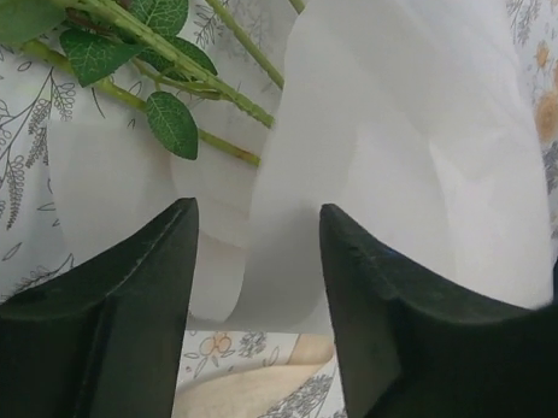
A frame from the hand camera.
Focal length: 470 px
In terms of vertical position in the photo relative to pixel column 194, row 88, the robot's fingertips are further down.
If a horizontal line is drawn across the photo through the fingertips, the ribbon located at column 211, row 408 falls below it.
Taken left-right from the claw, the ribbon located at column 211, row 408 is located 0.025 m to the left.
